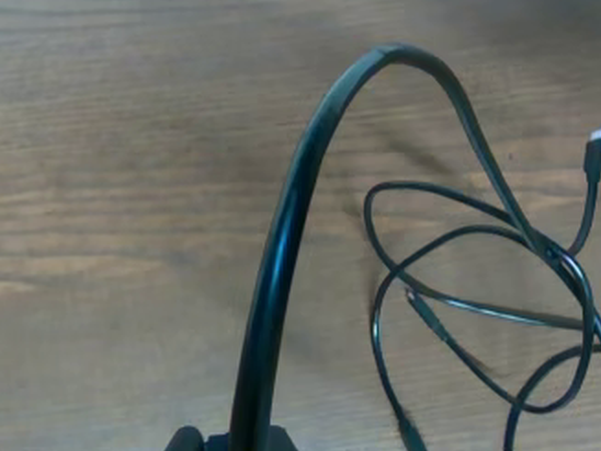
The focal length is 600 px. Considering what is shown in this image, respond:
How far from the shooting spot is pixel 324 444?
36.3 cm

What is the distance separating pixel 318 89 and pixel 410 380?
211mm

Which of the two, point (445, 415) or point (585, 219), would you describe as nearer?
point (445, 415)

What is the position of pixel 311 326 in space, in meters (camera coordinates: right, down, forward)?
(0.006, 0.065, 0.385)

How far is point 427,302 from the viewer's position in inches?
15.62

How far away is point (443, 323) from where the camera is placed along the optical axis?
0.39 m

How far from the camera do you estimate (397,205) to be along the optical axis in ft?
1.36

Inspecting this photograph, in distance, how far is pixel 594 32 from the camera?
473mm

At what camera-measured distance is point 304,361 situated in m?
0.38

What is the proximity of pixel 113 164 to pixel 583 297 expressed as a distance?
12.80 inches

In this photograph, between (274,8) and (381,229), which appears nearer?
(381,229)

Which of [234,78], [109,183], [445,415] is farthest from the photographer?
[234,78]

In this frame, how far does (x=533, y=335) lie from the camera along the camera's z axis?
1.301ft

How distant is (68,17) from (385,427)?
36.9 centimetres

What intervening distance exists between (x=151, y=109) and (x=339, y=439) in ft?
0.84

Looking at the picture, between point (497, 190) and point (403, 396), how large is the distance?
154 millimetres

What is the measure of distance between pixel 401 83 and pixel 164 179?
184 mm

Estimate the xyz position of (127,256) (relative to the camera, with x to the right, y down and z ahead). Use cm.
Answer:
(-11.6, 2.1, 38.7)

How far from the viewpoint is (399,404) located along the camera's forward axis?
0.38 m

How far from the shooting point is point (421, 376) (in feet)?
1.25

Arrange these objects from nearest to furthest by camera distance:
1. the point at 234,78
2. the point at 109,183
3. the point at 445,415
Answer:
the point at 445,415, the point at 109,183, the point at 234,78

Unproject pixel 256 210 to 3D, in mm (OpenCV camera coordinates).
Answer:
(-31, -10, 406)
